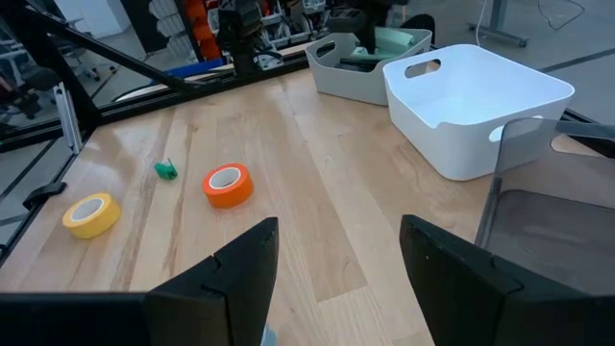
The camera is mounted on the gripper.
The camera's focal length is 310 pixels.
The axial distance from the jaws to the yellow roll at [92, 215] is 25.1 cm.
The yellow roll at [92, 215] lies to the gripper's left.
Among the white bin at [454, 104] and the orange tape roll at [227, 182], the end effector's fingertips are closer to the orange tape roll.
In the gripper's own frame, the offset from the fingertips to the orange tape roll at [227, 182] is 11.8 cm left, 9.9 cm down and 28.4 cm forward.
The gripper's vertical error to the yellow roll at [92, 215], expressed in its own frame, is 13.2 cm down.
